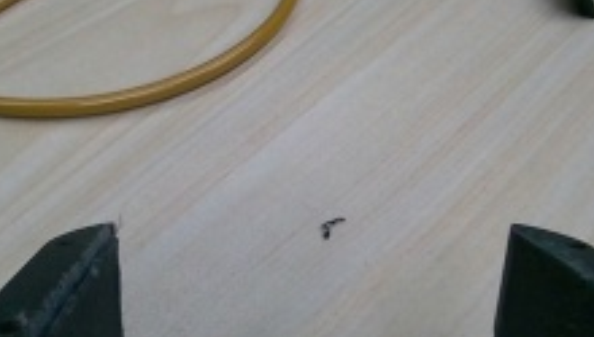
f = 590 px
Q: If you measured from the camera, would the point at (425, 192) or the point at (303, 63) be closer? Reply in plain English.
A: The point at (425, 192) is closest.
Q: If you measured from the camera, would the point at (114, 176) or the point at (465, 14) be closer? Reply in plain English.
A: The point at (114, 176) is closest.
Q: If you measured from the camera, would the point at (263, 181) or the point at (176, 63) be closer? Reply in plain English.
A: The point at (263, 181) is closest.
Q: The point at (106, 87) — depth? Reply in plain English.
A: It's roughly 17.9 centimetres from the lens.
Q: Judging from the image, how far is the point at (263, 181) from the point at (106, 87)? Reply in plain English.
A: Looks like 5.9 centimetres.
